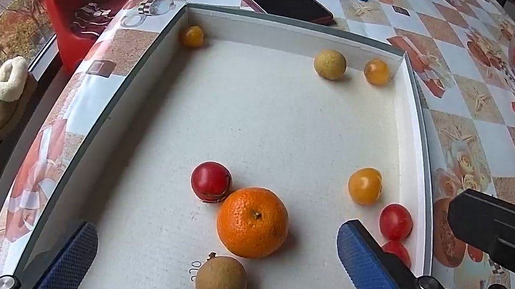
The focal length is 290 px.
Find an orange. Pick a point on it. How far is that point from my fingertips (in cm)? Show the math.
Where the fingertips would meet: pixel (216, 213), depth ~ 13.1 cm
Orange: pixel (252, 218), depth ~ 13.4 cm
Forward = object depth - fingertip depth = 13.4 - 13.1 = 0.3 cm
Right of the fingertips ~ 1.7 cm
Down from the fingertips ~ 0.4 cm
Total distance = sqrt(forward**2 + right**2 + down**2) = sqrt(0.3**2 + 1.7**2 + 0.4**2) = 1.8 cm
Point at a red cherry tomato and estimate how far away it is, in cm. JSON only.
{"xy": [396, 223], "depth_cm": 14.3}
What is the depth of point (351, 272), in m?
0.092
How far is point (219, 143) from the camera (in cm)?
19.7
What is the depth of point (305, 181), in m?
0.179
